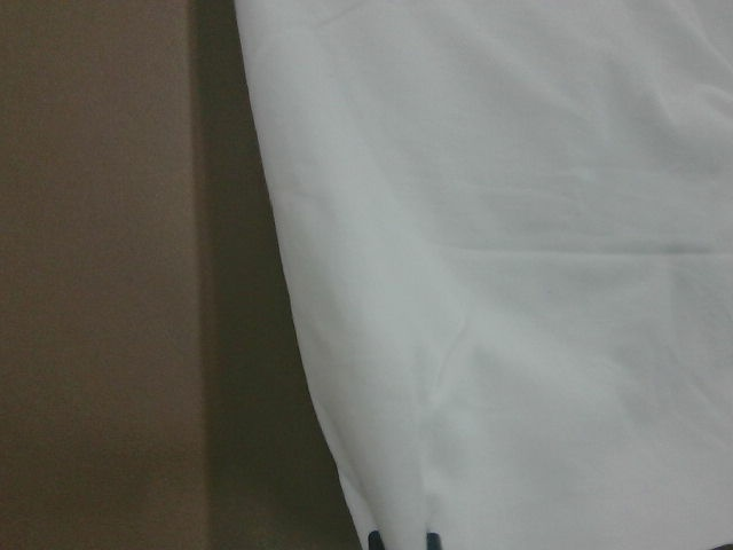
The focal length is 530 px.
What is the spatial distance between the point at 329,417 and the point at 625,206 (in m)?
0.183

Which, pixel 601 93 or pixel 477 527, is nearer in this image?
pixel 477 527

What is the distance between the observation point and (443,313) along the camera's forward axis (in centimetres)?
20.5

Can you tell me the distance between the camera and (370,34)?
0.219 m

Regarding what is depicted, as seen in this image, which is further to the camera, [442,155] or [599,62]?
[599,62]

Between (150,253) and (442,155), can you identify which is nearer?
(150,253)

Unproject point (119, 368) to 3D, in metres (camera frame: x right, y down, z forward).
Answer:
(-0.074, 0.027, 0.160)

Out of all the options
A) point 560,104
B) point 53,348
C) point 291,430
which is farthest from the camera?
point 560,104

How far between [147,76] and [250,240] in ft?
0.216

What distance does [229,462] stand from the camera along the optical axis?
0.550 ft

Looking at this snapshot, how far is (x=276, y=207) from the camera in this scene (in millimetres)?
176

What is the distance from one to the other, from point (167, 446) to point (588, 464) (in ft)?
0.550

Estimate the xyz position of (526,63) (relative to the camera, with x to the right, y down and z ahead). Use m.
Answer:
(0.073, -0.099, 0.245)

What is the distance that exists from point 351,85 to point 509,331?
11.6cm

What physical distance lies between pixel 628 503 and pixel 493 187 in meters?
0.148

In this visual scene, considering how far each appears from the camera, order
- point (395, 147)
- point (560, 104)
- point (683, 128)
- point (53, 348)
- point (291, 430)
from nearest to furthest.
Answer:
point (53, 348) → point (291, 430) → point (395, 147) → point (560, 104) → point (683, 128)

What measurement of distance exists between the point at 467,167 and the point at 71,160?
14.7 cm

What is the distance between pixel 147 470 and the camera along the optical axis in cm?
15.8

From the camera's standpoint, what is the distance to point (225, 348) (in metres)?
0.174

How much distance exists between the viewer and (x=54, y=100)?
16.8 cm

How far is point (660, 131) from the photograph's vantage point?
0.901ft

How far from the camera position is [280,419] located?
0.579 feet

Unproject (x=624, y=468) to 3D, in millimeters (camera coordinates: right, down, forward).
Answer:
(112, 83, 232)
